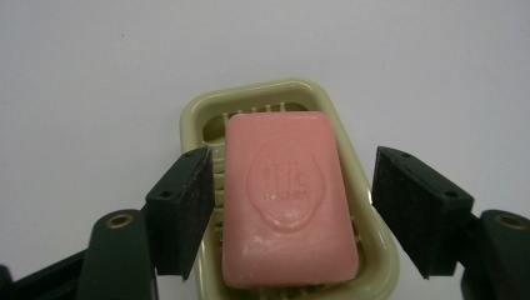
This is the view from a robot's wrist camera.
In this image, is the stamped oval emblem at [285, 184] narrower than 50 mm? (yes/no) yes
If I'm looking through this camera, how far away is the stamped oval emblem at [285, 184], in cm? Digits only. 11.5
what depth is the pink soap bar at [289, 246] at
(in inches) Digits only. 4.1
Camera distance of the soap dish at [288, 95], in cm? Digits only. 16.4
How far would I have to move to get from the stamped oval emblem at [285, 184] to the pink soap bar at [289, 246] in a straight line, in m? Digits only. 0.025
